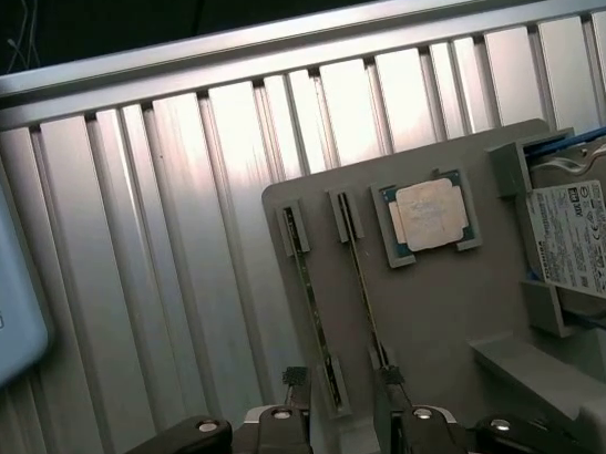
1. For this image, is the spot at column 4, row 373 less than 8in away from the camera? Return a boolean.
false
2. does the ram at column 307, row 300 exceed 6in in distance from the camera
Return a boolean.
true
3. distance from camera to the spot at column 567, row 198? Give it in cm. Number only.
22.9
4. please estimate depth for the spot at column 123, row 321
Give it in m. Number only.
0.308
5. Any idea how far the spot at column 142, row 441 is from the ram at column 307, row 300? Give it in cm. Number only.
15.6
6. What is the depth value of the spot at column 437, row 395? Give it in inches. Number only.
11.7
